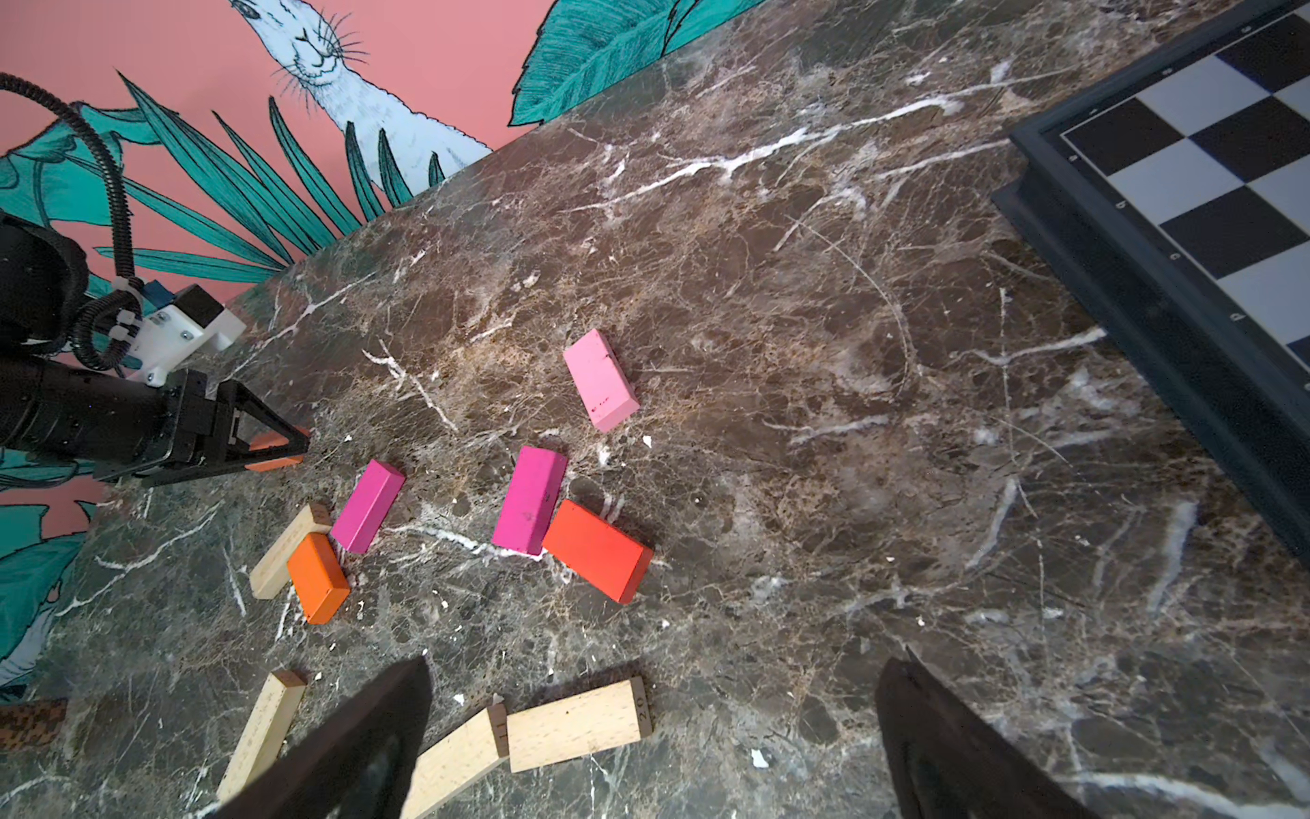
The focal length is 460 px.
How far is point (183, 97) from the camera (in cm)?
43.1
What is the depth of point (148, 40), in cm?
39.4
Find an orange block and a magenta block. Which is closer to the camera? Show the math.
Orange block: at (607, 558), depth: about 24.9 cm
Magenta block: at (379, 484), depth: about 34.5 cm
Depths: 24.9 < 34.5
Closer: orange block
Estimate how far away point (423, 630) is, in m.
0.30
